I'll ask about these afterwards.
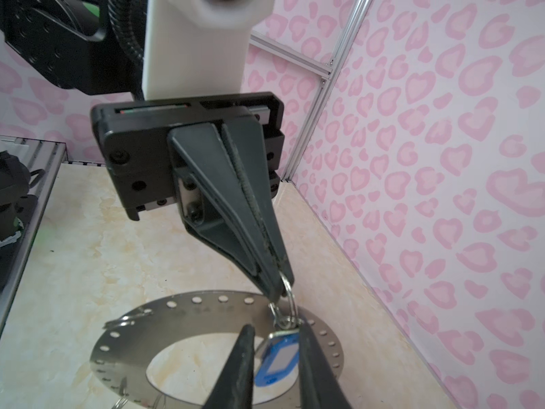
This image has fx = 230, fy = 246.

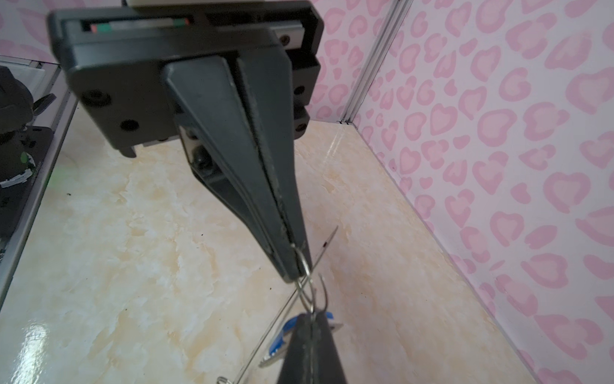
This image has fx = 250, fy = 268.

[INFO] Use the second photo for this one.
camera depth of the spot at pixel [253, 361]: 12.4 inches.
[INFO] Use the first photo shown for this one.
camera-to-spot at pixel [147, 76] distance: 4.2 inches.
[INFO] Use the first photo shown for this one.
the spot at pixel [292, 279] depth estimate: 3.7 inches.
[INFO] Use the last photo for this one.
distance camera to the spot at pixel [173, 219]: 15.7 inches.
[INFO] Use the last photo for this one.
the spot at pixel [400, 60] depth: 27.8 inches.
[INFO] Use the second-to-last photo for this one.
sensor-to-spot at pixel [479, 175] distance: 18.4 inches.
